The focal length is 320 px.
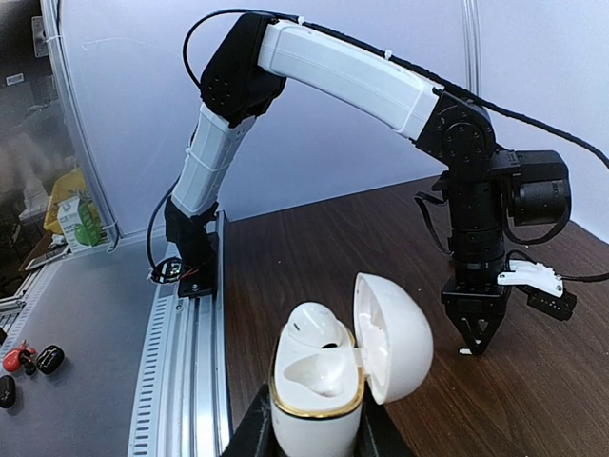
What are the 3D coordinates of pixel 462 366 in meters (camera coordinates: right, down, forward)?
(0.180, 0.164, 0.325)

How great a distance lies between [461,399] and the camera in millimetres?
288

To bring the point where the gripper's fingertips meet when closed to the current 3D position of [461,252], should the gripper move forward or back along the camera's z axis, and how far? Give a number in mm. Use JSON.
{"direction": "forward", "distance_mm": 210}

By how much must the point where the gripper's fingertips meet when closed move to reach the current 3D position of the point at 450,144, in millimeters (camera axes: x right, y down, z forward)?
(120, -125, 162)

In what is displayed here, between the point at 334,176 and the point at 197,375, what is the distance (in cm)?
57.6

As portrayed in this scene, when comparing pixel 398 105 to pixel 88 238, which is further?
pixel 88 238

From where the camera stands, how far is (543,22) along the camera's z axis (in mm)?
469

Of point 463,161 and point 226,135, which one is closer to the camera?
point 463,161

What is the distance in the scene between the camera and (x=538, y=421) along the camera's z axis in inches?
9.31

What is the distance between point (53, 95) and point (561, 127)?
120.5 cm

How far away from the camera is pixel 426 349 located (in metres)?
0.07

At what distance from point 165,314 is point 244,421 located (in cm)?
46.7

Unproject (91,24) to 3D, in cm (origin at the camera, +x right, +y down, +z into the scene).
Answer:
(-47.6, -44.2, 49.8)

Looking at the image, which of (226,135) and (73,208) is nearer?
(226,135)

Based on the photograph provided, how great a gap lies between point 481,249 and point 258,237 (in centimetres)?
45.3

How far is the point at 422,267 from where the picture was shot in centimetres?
49.5

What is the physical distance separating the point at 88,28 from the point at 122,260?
53.4cm

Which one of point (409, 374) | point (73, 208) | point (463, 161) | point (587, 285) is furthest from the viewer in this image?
point (73, 208)

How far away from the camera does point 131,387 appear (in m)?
0.35

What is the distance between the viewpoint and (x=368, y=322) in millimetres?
88

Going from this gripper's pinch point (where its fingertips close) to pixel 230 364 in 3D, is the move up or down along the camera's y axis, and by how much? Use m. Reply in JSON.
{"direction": "down", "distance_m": 0.122}

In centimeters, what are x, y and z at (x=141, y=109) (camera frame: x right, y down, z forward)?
(-37.2, -26.0, 61.9)

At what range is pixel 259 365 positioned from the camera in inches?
14.77

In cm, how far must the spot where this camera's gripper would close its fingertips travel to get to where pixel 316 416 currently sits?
3.5

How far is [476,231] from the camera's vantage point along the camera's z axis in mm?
284

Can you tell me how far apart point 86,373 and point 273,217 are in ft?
1.62

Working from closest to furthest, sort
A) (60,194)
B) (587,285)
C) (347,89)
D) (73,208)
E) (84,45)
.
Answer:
(347,89) → (587,285) → (84,45) → (73,208) → (60,194)
